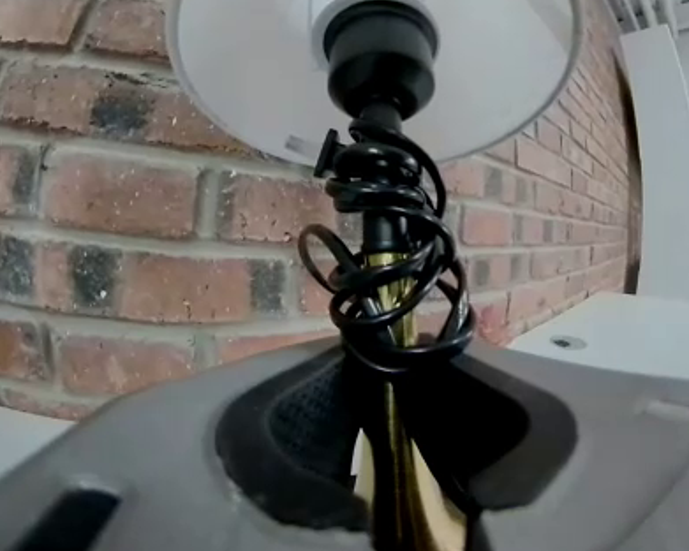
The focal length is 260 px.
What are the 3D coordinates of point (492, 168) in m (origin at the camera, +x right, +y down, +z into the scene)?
(0.188, -0.132, 0.285)

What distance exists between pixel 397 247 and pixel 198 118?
0.165m

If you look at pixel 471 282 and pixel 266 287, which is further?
pixel 471 282

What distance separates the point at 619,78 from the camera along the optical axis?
0.638 m

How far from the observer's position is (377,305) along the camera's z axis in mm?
91

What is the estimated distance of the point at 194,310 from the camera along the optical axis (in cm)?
18.4

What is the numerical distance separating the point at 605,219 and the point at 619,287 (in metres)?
0.467

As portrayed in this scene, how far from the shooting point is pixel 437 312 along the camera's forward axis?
283 millimetres

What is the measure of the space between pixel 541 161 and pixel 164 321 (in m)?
0.527

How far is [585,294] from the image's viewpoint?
1.738 ft

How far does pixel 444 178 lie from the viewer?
0.828ft

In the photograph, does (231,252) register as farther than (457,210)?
No

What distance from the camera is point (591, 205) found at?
1.580 feet

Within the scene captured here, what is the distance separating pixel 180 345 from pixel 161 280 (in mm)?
48

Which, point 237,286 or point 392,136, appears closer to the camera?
point 392,136

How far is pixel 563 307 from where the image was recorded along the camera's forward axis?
0.457 m

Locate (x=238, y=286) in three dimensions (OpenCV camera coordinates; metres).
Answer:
(-0.076, 0.009, 0.193)
